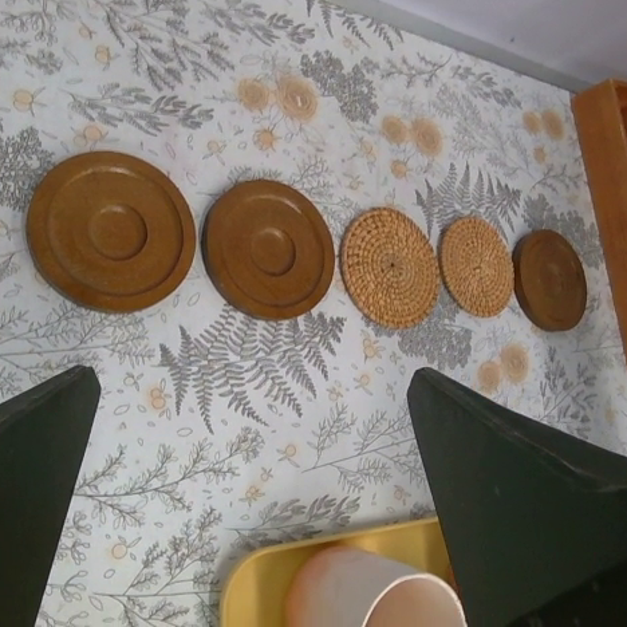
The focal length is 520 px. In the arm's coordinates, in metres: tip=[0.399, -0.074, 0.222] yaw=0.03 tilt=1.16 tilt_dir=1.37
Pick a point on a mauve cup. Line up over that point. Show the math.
Mauve cup: at (346, 587)
Where the gripper would land: (104, 406)
Error right in the image ≈ 0.137 m
Error up in the image ≈ -0.108 m
Image right, in the arm's axes = (cos(yaw), sin(yaw)) = (cos(0.03), sin(0.03)) = (1.000, 0.030)
Image up, in the arm's axes = (-sin(yaw), cos(yaw)) = (-0.030, 1.000)
Move = error right × image right + error up × image up = 0.137 × (1.000, 0.030) + (-0.108) × (-0.030, 1.000) = (0.140, -0.104) m
New position = tip + move = (0.399, -0.074) + (0.140, -0.104) = (0.539, -0.178) m
Length of the move = √(0.140² + (-0.104)²) = 0.174 m
Lined up already (within 0.02 m)? 0.174 ≥ 0.02, so no
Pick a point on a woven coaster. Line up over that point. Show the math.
Woven coaster: at (390, 272)
Where the gripper would land: (104, 406)
Error right in the image ≈ 0.230 m
Error up in the image ≈ 0.117 m
Image right, in the arm's axes = (cos(yaw), sin(yaw)) = (cos(0.03), sin(0.03)) = (1.000, 0.030)
Image up, in the arm's axes = (-sin(yaw), cos(yaw)) = (-0.030, 1.000)
Move = error right × image right + error up × image up = 0.230 × (1.000, 0.030) + 0.117 × (-0.030, 1.000) = (0.226, 0.124) m
New position = tip + move = (0.399, -0.074) + (0.226, 0.124) = (0.625, 0.050) m
Length of the move = √(0.226² + 0.124²) = 0.258 m
Lined up already (within 0.02 m)? 0.258 ≥ 0.02, so no
